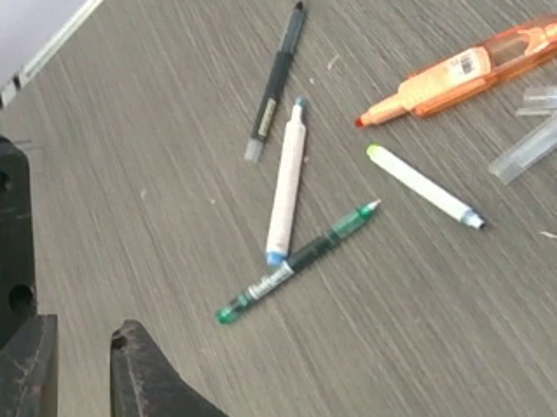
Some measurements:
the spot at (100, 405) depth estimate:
51.9 cm
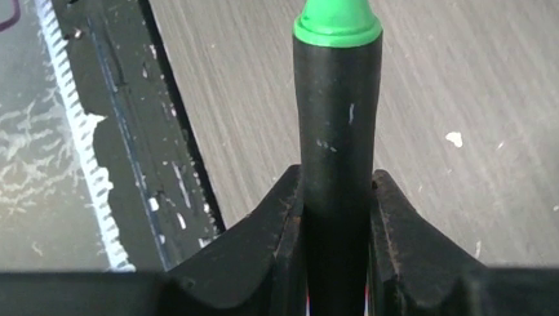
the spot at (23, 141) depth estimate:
58.6 cm
